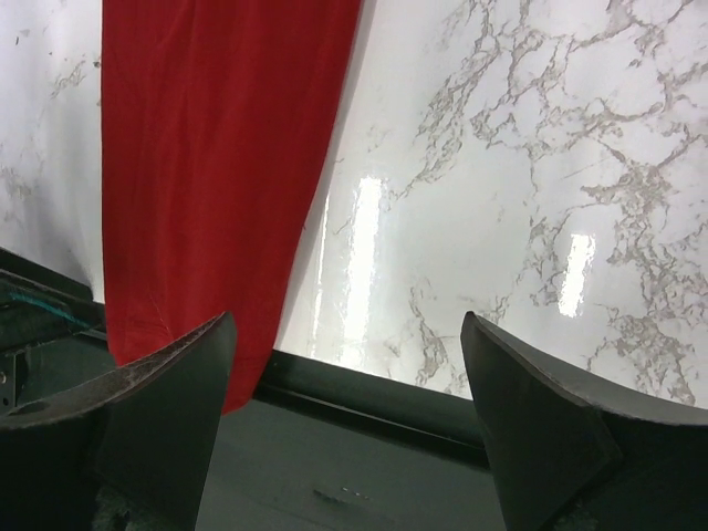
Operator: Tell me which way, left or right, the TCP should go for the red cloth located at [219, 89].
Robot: left
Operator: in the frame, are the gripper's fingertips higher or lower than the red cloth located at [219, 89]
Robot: lower
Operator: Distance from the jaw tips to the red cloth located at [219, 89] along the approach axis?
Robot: around 15.3 centimetres
